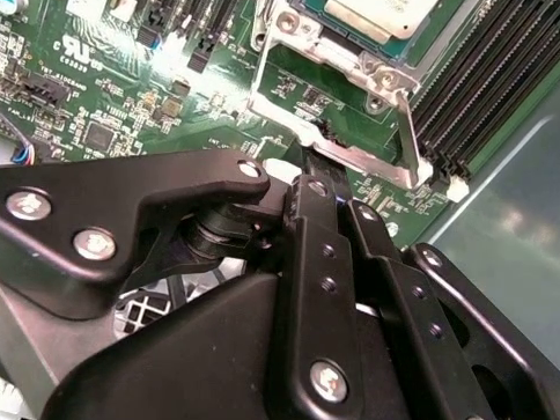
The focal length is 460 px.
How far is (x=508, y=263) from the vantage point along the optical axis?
18.3 centimetres

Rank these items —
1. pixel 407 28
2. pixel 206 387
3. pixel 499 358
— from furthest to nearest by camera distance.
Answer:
pixel 407 28, pixel 499 358, pixel 206 387

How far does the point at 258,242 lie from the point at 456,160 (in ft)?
0.418

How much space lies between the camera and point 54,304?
0.221 feet

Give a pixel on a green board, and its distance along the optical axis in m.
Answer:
[63, 70], 0.188 m

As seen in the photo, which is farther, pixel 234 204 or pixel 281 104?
pixel 281 104

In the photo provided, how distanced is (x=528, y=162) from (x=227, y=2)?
0.465ft

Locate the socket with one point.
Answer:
[285, 23]

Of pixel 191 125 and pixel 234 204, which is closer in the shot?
pixel 234 204

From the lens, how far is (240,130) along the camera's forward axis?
0.668 ft

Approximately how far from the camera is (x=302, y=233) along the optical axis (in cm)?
9.8

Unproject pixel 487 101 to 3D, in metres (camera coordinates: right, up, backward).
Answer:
(0.089, 0.047, -0.194)

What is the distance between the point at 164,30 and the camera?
0.540ft

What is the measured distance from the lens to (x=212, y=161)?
109mm

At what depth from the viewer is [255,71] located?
188 mm

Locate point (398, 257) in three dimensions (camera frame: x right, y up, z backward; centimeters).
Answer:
(3.0, -1.2, -11.5)

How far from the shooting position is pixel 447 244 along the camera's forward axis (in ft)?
0.728

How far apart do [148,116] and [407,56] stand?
0.113 meters

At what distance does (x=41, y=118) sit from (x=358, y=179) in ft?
0.482
